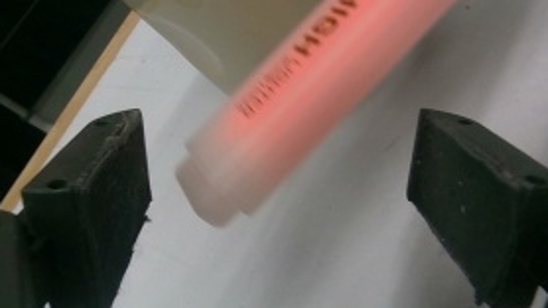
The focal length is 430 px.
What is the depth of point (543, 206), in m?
0.070
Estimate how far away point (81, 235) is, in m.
0.077
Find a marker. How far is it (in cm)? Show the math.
Position in the image: (361, 30)
Endpoints: (309, 16), (376, 83)
Apparent span = sqrt((376 - 309)**2 + (83 - 16)**2) = 95 px
True span ~ 2.1 cm
Depth = focal length * true span / apparent span = 430 * 2.1 / 95 = 9.5 cm
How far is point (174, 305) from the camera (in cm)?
17.7
